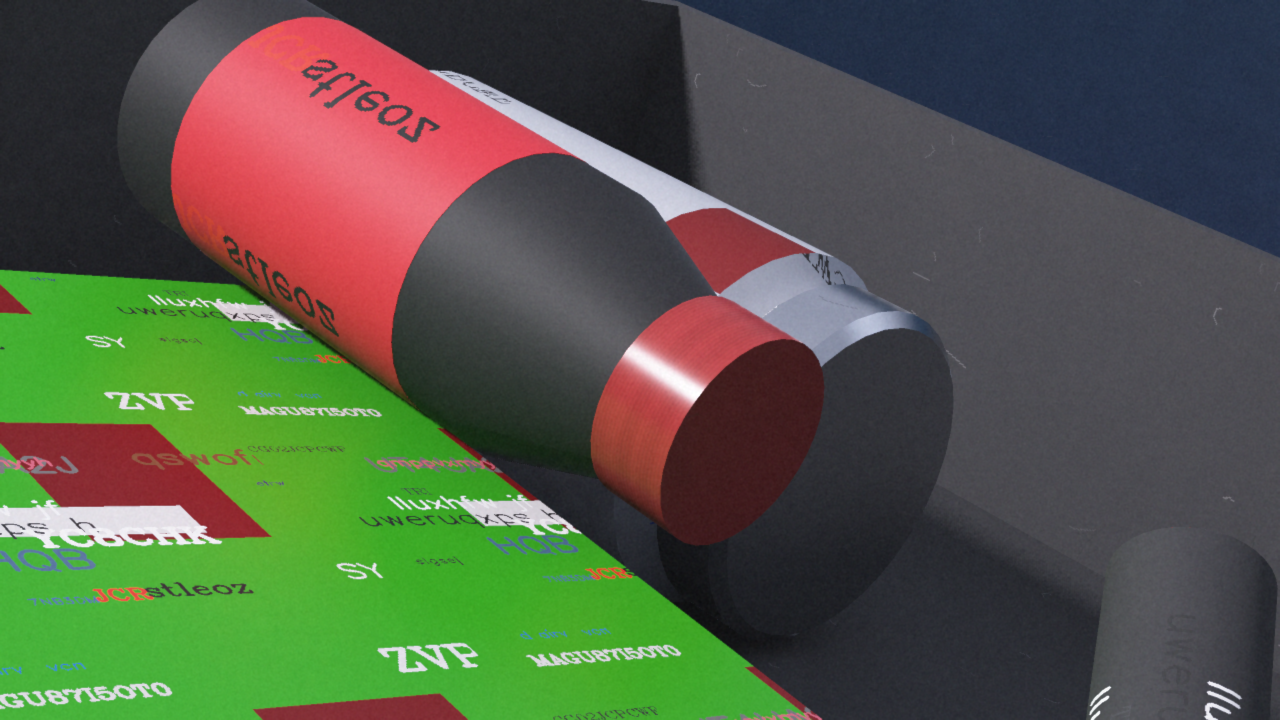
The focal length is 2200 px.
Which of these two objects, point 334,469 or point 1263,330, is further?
point 1263,330

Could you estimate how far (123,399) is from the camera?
28.1 cm

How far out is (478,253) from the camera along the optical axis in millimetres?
289

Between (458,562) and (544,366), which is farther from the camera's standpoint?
(544,366)

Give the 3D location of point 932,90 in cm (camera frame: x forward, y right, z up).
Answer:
(412.3, 54.7, 50.4)

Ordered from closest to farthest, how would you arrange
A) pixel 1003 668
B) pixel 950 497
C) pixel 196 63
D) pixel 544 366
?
pixel 544 366
pixel 196 63
pixel 1003 668
pixel 950 497

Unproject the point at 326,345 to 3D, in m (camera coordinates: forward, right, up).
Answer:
(0.325, -0.046, 0.002)

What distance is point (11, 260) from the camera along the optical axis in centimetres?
41.0

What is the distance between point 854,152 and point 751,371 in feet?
0.694

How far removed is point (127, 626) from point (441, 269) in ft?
0.272

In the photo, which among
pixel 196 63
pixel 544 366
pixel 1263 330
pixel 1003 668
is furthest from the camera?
pixel 1263 330

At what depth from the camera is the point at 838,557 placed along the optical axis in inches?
13.96

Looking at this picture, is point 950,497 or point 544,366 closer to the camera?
point 544,366

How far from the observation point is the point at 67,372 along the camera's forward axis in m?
0.284

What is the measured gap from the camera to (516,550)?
0.272 m

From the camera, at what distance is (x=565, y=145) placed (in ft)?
1.234

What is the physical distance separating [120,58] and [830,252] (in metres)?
0.162

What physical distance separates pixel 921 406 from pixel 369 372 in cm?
9.3

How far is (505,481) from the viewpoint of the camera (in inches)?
11.56

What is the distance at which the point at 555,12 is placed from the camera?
485mm

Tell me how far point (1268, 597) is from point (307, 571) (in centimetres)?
10.5

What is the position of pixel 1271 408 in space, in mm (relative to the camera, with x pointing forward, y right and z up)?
(419, 120, -9)

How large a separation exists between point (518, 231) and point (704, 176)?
0.224 m
